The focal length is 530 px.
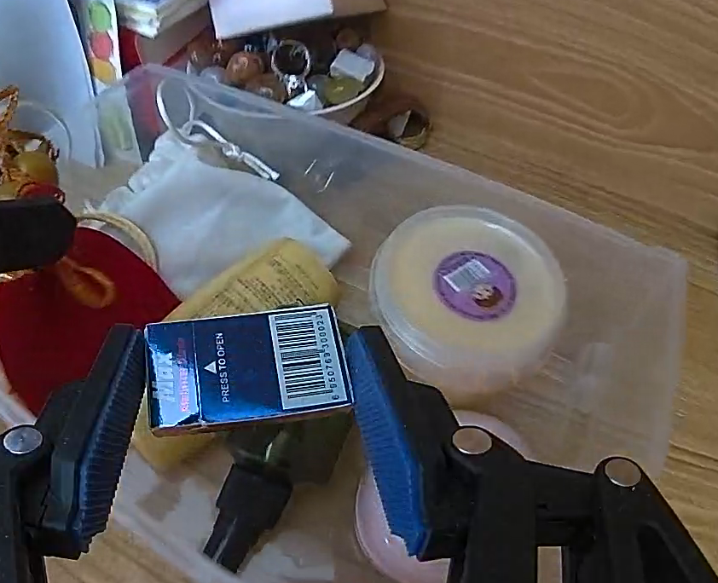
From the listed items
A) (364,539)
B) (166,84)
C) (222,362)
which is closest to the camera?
(222,362)

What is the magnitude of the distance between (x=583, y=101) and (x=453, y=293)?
18.0 cm

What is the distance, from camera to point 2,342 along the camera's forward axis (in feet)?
0.536

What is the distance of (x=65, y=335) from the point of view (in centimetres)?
17.1

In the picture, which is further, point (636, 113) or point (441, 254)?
point (636, 113)

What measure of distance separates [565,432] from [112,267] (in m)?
0.192

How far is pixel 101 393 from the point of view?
8.6 centimetres

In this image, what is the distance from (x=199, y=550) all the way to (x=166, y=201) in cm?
13.4

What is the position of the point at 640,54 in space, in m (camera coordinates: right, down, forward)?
(0.161, -0.117, 0.237)

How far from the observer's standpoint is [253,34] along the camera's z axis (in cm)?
24.2

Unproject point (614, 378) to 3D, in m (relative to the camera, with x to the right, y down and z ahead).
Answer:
(0.105, 0.038, 0.196)

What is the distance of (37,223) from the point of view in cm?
10.8

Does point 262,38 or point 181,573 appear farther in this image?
point 262,38

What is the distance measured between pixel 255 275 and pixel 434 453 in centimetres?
13.1

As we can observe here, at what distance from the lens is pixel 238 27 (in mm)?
238

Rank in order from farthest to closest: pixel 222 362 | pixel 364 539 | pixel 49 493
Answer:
pixel 364 539, pixel 222 362, pixel 49 493

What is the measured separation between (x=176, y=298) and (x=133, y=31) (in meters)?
0.141

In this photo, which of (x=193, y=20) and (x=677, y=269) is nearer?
(x=677, y=269)

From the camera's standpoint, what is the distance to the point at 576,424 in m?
0.205

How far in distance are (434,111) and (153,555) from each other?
0.280m

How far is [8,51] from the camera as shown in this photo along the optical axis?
234mm

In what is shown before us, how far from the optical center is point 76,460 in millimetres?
69

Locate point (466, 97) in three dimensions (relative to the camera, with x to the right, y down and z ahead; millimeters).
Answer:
(68, -112, 298)
